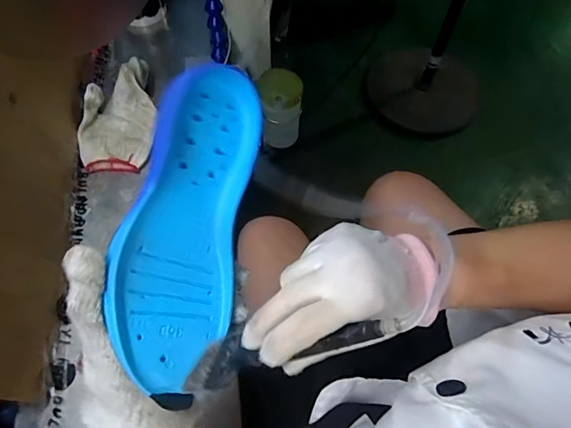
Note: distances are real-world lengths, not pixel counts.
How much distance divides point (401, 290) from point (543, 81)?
5.745ft

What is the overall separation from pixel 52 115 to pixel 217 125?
1.088ft

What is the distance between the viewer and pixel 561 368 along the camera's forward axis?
24.8 cm

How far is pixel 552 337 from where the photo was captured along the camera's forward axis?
0.27 metres

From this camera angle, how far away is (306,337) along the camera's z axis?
25.0 cm

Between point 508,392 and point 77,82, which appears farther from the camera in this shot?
point 77,82

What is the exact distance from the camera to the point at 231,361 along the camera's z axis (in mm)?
294

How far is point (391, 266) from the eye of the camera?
0.889ft

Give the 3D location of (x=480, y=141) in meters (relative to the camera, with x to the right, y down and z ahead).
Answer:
(0.686, -0.257, 1.529)

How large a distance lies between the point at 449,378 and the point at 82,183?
511 mm

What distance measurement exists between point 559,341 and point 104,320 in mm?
291

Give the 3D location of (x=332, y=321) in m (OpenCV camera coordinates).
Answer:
(0.027, 0.062, 0.250)

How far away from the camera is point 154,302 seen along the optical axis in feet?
1.01

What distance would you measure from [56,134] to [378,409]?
1.634ft

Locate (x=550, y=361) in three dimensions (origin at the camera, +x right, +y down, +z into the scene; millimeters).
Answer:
(156, 87, 256)

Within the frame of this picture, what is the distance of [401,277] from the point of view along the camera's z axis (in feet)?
0.89

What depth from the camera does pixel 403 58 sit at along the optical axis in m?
1.56

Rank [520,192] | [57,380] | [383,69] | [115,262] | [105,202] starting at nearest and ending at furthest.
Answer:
[115,262] → [57,380] → [105,202] → [520,192] → [383,69]

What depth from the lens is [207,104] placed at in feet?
1.12

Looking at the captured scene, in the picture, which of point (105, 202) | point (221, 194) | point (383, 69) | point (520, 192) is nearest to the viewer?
point (221, 194)

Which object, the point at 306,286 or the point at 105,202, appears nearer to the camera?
the point at 306,286

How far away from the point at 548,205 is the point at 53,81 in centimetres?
140.6

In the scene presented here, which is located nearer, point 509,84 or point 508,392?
point 508,392
